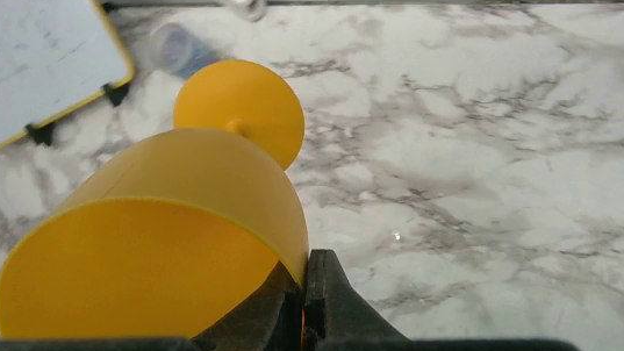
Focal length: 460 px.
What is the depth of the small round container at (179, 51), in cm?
55.2
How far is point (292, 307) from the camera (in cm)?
9.9
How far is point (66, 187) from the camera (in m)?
0.65
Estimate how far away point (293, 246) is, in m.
0.13
